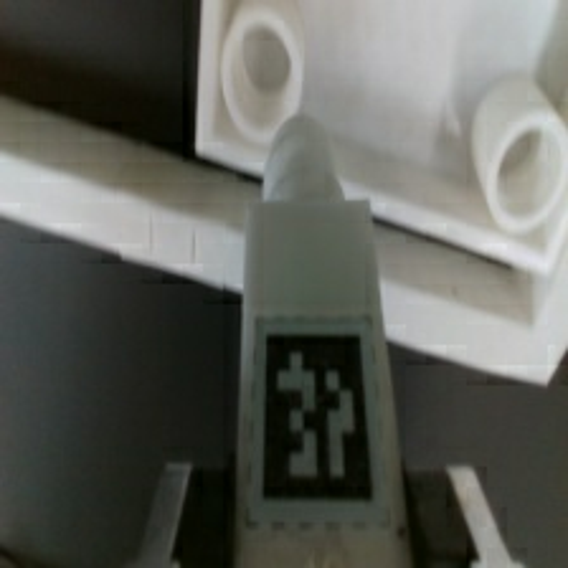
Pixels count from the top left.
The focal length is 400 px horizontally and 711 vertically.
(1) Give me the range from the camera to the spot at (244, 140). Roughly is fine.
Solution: Its depth is about 18 cm.
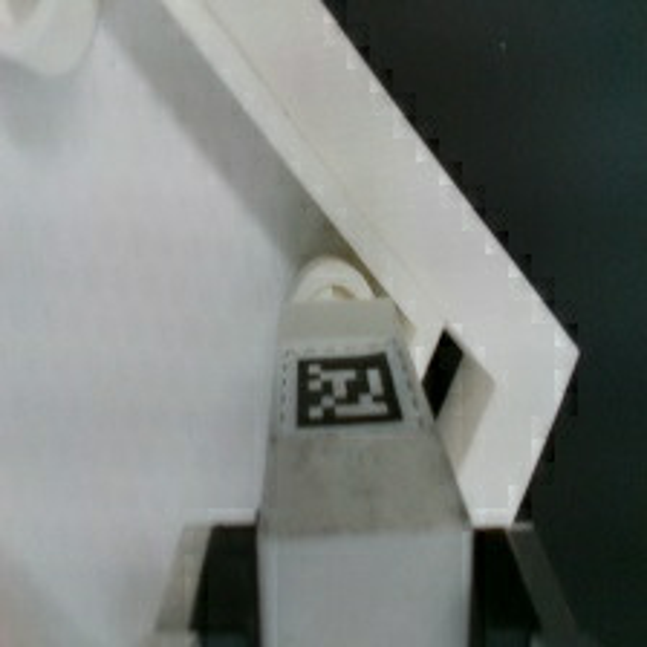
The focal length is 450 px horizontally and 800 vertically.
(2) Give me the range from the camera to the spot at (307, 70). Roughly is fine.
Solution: Its depth is about 14 cm.
